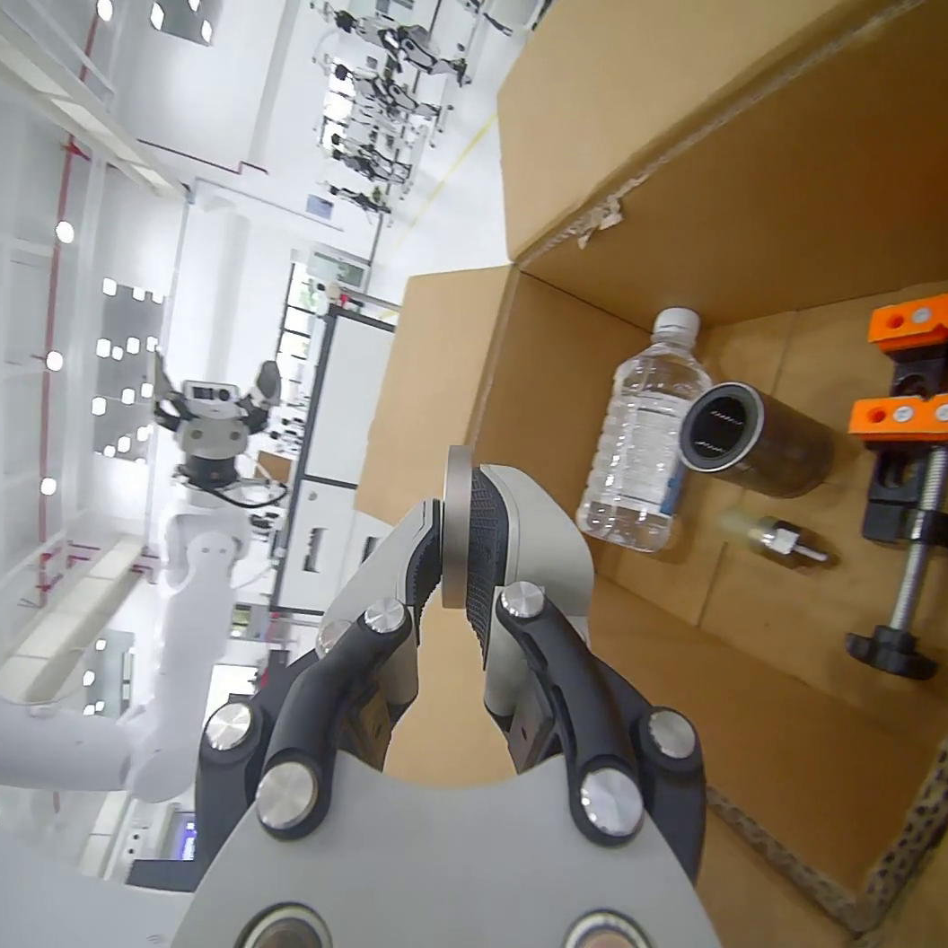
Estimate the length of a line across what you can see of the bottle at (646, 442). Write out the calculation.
Physical size ≈ 18.0 cm
Endpoints: (618, 544), (683, 308)
Size in pixels = √((683 - 618)² + (544 - 308)²) = 245 px
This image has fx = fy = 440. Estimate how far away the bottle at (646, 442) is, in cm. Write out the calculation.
Distance from the camera = focal length · physical size / size in pixels = 440 · 18.0 / 245 = 32.3 cm
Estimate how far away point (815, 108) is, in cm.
14.0
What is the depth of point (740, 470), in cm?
23.7
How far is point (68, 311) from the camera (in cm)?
486.1
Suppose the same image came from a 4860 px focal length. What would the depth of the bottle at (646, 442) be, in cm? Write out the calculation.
Distance from the camera = focal length · physical size / size in pixels = 4860 · 18.0 / 245 = 357.1 cm
